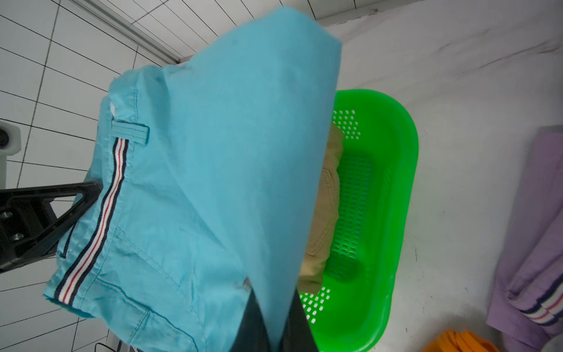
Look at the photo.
Distance of the surface at (198, 314) from the lens?
a) 8.6 centimetres
b) 14.9 centimetres
Answer: b)
How far does the surface at (284, 284) lie from the point of view of this shot?
a) 24.3 centimetres
b) 6.7 centimetres
c) 12.8 centimetres
Answer: b)
Of the two, the surface at (111, 248) and the surface at (448, 75), which one is farther back?
a) the surface at (111, 248)
b) the surface at (448, 75)
Answer: b)
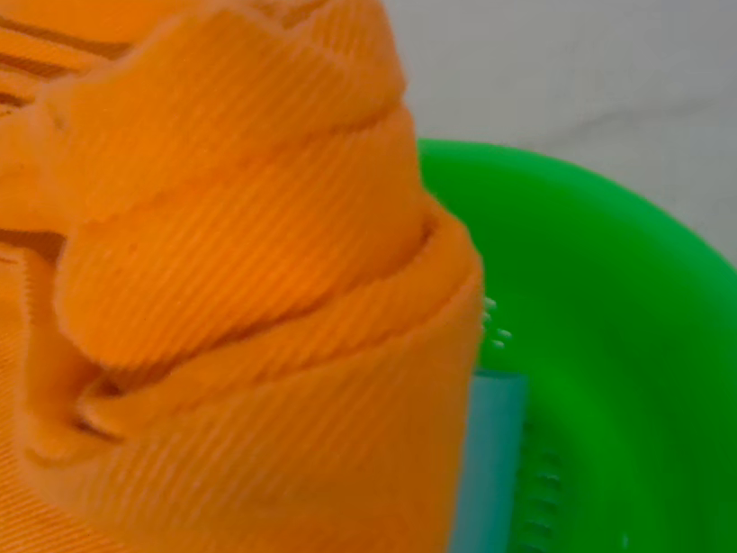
Distance of the surface at (109, 186) from the lens?
a) 6.7 centimetres
b) 12.3 centimetres
Answer: a)
How far does the surface at (481, 1) lie from the point of view of this shot?
a) 12.5 centimetres
b) 22.7 centimetres
Answer: b)
Of the two, the surface at (528, 61) and the surface at (728, 181), which one is farther back?
a) the surface at (528, 61)
b) the surface at (728, 181)
Answer: a)
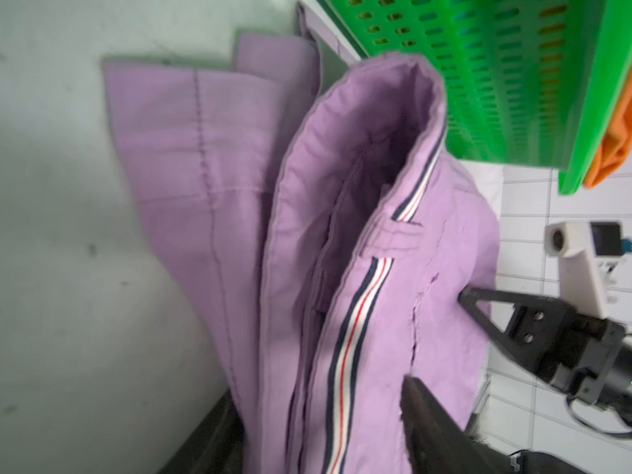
Distance of the surface at (239, 387) from the lens?
a) 12.6 centimetres
b) 7.6 centimetres
Answer: b)
How far does the surface at (169, 236) lie from the point of view of this shot?
a) 7.2 centimetres
b) 24.2 centimetres
c) 44.3 centimetres
d) 13.2 centimetres
Answer: a)
Of the two, the surface at (398, 375) and the surface at (157, 433), which one is farther back?
a) the surface at (398, 375)
b) the surface at (157, 433)
Answer: a)
